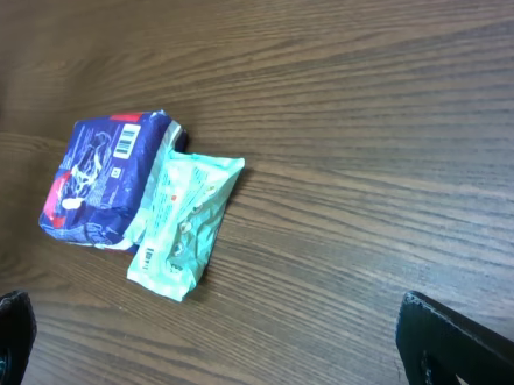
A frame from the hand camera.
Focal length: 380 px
If things can only be pushed leftward in the camera's view, which of the teal packet at 197,179 or the purple packet at 98,200 should be pushed to widen the gap between them?
the purple packet
If you packed items into a bag while scanning the picture left to right, would the teal packet at 197,179 go in after the purple packet at 98,200?
yes
